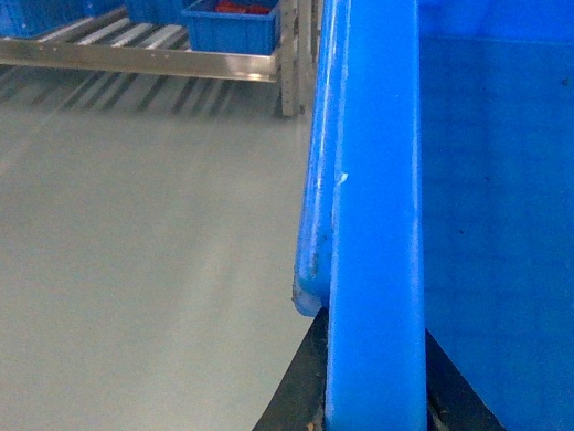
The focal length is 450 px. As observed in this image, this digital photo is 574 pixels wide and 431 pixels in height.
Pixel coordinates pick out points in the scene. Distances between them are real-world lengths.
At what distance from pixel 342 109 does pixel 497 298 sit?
0.185 metres

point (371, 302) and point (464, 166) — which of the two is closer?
point (371, 302)

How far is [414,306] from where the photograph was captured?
69mm

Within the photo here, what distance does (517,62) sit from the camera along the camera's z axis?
0.264 m

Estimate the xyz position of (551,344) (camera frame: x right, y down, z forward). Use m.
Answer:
(0.134, 0.066, 0.215)

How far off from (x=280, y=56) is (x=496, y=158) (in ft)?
5.317

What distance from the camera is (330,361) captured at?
6.9 centimetres

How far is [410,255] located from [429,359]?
0.78 inches

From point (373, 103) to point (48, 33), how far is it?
6.969 ft

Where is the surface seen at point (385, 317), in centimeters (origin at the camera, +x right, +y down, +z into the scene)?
(1.6, 1.6, 6.9)

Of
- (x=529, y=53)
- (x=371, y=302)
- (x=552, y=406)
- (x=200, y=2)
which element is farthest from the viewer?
(x=200, y=2)

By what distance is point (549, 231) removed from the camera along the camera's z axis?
237mm

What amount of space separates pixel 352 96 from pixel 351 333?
0.141 feet

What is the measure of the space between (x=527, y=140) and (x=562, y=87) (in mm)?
44

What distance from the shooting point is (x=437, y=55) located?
267 mm

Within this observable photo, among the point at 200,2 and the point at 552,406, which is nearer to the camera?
the point at 552,406

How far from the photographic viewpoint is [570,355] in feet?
0.695

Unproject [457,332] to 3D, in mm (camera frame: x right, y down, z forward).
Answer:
(87, 60, 220)

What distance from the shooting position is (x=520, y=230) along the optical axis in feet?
0.779

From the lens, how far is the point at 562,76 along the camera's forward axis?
0.264m

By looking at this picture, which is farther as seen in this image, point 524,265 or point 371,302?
point 524,265

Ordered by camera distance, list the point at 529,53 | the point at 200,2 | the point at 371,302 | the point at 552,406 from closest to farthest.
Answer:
the point at 371,302 < the point at 552,406 < the point at 529,53 < the point at 200,2

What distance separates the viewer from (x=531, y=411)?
0.203 m
